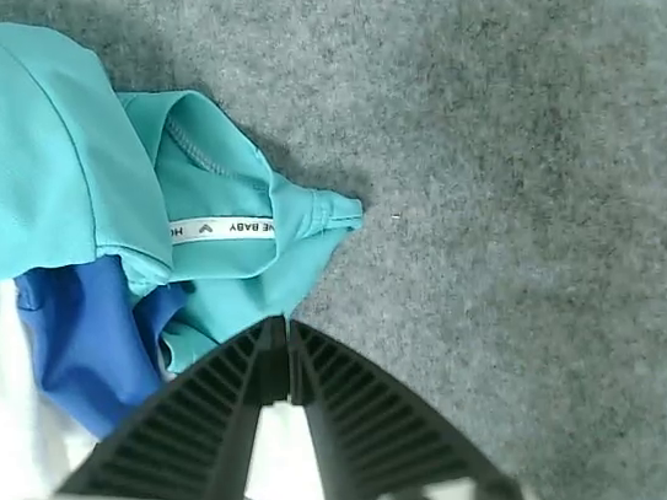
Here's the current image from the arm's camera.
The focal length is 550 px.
Find which of the teal shirt @ (x=39, y=176) and the spot at (x=312, y=20) lies farther from the camera.
=> The spot at (x=312, y=20).
From this vantage point, how far off is the spot at (x=403, y=463)?
=> About 86mm.
Not the pixel distance, the real one: how far is the teal shirt @ (x=39, y=176) from the spot at (x=353, y=156)?
=> About 132mm.
What is the distance between the camera and the spot at (x=426, y=254)?
=> About 260mm.
